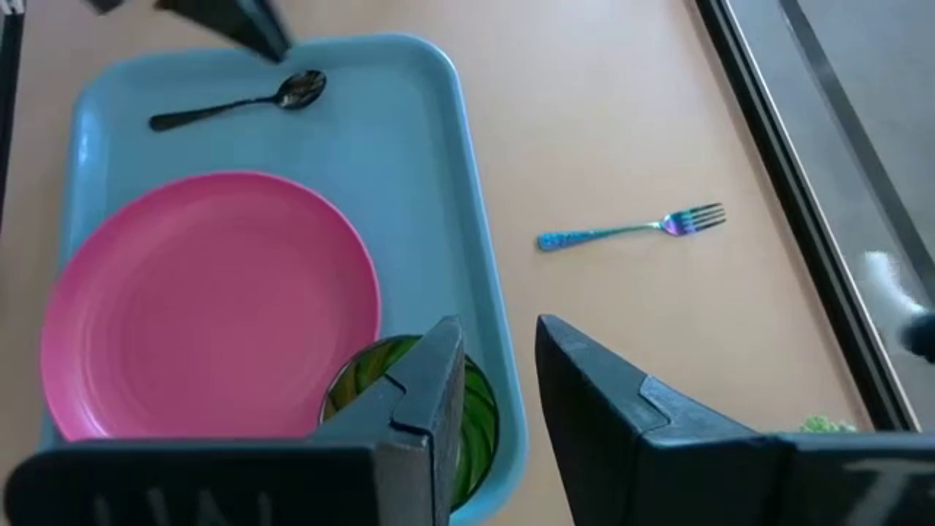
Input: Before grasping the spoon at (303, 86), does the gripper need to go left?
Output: yes
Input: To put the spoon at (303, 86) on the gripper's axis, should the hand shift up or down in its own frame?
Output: In the end effector's frame, the vertical direction toward the spoon at (303, 86) is up.
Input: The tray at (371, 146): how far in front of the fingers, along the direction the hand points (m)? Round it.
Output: Ignoring sideways offset, the tray at (371, 146) is ahead of the fingertips along the gripper's axis by 0.37 meters.
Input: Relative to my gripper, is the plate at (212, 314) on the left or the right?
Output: Measured against the claw, the plate at (212, 314) lies left.
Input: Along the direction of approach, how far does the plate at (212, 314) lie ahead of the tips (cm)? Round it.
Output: Looking down the gripper's axis, the fingertips are behind the plate at (212, 314) by 25 centimeters.
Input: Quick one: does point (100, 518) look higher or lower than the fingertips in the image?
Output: In the image, point (100, 518) appears lower than the fingertips.
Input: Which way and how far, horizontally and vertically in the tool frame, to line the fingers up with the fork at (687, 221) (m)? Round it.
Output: The alignment correction needed for the fork at (687, 221) in gripper coordinates is 0.21 meters to the right and 0.07 meters down.
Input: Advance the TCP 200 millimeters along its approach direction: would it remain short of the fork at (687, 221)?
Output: yes
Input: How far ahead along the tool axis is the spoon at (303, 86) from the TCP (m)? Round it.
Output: Along where the gripper points, the separation between its tips and the spoon at (303, 86) is 0.40 meters.
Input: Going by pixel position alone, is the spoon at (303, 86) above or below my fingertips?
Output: In the image, the spoon at (303, 86) is above the fingertips.
